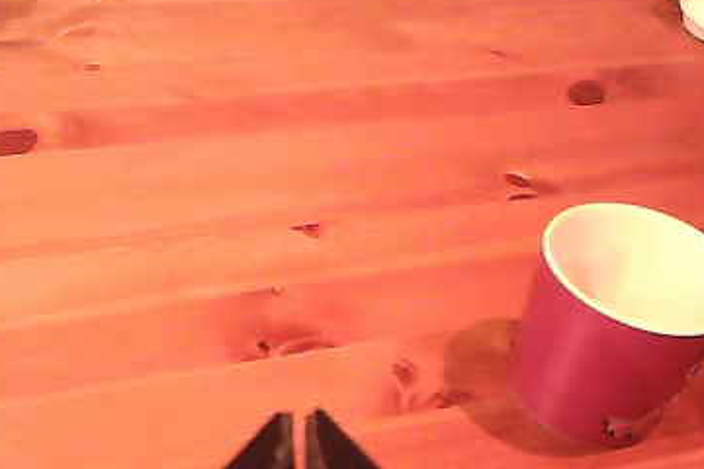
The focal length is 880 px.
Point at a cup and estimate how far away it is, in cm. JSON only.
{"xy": [636, 296], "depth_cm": 41.1}
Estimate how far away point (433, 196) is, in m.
0.562
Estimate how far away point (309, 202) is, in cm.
54.4
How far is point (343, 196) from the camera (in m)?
0.553
